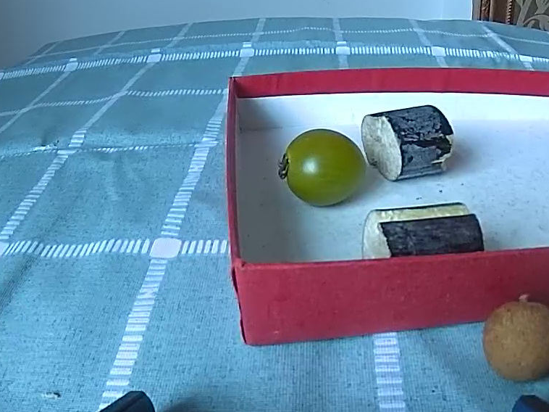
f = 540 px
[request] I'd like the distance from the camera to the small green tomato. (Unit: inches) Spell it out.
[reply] nine inches
